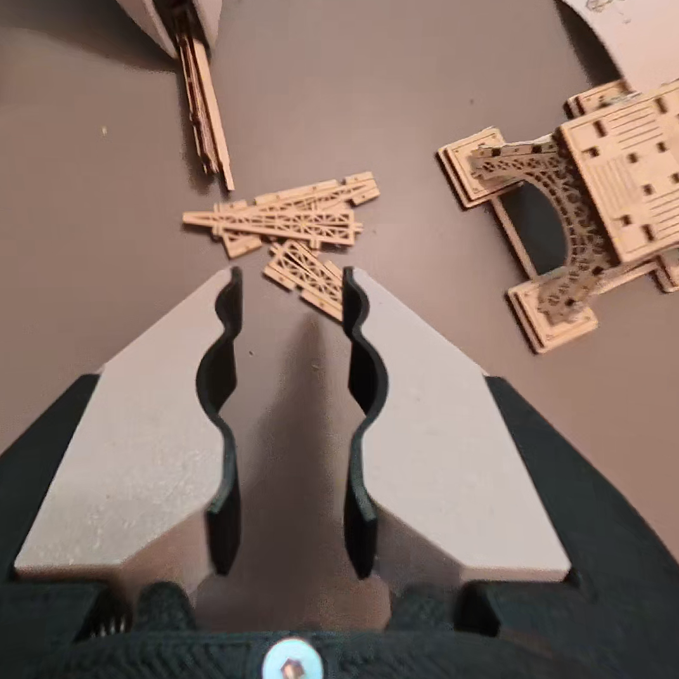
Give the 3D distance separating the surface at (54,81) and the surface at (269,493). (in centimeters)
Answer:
16.2 cm
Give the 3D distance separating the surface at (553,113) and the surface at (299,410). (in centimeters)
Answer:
15.4 cm
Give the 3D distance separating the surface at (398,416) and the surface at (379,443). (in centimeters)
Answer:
0.7 cm
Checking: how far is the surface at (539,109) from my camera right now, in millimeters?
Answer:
207 mm
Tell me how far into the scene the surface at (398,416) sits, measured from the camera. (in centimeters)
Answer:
8.6 cm
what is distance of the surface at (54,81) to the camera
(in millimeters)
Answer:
169 mm
